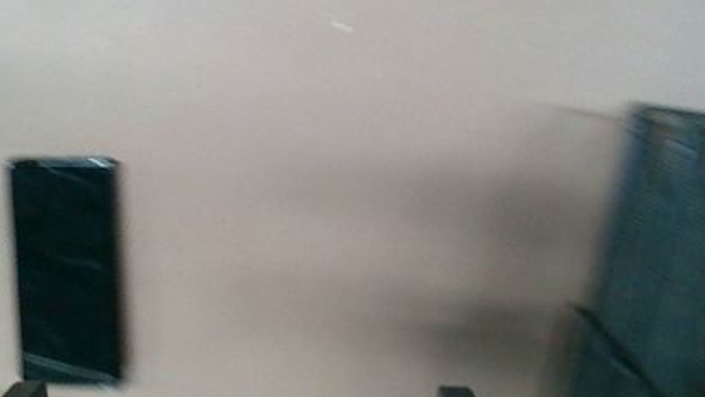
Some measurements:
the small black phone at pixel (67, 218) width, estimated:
3 inches
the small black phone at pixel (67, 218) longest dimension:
6 inches
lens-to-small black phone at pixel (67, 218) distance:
17 inches
